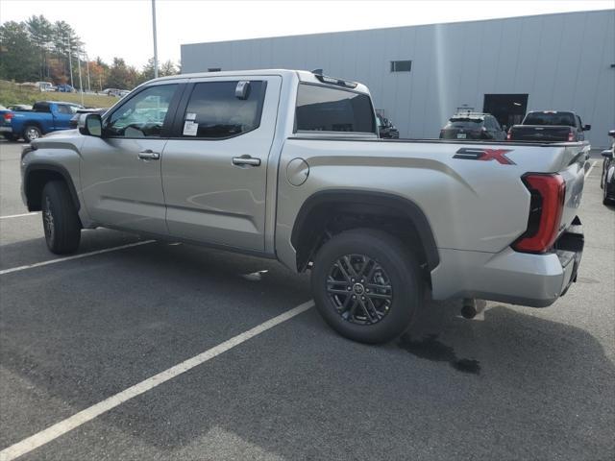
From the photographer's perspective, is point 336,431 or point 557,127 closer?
point 336,431

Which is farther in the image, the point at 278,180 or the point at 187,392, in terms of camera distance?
the point at 278,180

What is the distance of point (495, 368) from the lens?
3.11 meters

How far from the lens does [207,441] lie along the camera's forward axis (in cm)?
234

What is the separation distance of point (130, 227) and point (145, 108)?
3.83ft

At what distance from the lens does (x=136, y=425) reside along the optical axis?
2.45 metres

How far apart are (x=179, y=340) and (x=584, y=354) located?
2844 mm

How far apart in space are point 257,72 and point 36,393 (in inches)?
110

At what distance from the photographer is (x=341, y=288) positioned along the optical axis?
3.43 metres

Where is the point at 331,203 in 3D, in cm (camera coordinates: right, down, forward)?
(17, -19, 336)

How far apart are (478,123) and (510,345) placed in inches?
527

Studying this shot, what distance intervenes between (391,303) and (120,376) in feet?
5.82

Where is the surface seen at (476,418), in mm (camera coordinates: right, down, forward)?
(906, 1009, 2564)

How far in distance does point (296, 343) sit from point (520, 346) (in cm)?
161

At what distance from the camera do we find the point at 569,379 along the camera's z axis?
2982 millimetres

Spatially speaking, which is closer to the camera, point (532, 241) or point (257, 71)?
point (532, 241)

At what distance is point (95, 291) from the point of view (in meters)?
4.36

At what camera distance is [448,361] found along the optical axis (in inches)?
126

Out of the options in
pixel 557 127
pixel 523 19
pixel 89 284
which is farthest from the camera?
pixel 523 19

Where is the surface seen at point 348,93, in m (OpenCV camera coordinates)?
(0.41, -1.37, 4.76)

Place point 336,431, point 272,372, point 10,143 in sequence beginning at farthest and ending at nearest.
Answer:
1. point 10,143
2. point 272,372
3. point 336,431

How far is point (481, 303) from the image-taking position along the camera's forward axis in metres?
3.88

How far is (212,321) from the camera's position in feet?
12.4
